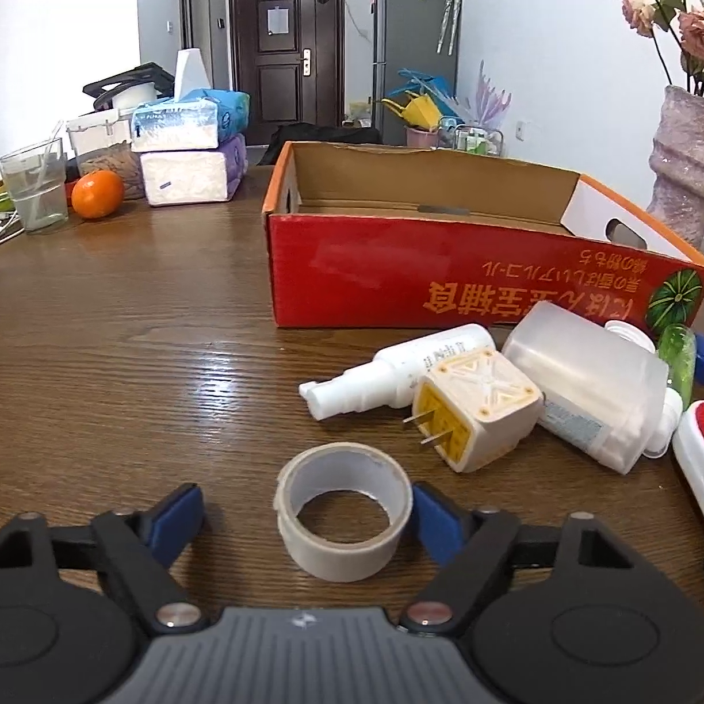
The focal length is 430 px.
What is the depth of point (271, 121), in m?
4.042
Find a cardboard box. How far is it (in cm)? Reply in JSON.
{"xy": [380, 237], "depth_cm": 20.8}
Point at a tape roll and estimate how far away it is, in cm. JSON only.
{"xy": [341, 466], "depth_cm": 15.7}
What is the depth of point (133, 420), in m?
0.198
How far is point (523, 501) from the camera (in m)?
0.160
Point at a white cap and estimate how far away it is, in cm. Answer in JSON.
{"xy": [364, 387], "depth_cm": 18.4}
